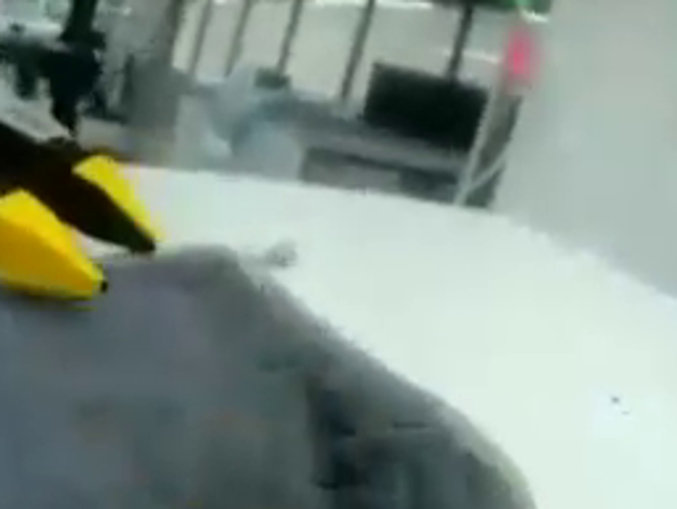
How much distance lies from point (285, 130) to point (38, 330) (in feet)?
6.879

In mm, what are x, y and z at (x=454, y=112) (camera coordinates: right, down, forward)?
(700, -860, 3250)

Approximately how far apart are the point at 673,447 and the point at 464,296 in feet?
0.650

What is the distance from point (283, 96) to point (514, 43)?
44.79 inches

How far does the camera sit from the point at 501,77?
2.523m

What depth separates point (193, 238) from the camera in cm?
37.9

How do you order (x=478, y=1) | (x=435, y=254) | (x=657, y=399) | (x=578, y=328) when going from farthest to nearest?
(x=478, y=1), (x=435, y=254), (x=578, y=328), (x=657, y=399)

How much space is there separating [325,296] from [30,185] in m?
0.186

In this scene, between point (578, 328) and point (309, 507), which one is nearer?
point (309, 507)

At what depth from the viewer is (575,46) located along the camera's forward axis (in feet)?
7.831

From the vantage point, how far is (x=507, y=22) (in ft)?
11.073

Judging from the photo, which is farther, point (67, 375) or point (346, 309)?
point (346, 309)

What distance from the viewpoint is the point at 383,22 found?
4.162 m

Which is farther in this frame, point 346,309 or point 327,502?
point 346,309

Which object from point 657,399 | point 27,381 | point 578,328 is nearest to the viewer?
point 27,381

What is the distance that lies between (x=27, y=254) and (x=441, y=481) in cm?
14.2

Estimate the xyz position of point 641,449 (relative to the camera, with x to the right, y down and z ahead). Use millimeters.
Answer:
(159, 99, 247)

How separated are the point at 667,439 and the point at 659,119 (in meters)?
2.415

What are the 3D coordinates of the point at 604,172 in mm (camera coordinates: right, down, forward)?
(1233, -390, 2370)

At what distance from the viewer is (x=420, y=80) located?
139.05 inches

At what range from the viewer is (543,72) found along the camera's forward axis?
8.201ft

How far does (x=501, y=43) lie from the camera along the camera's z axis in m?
3.416

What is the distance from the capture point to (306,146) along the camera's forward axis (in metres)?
2.161
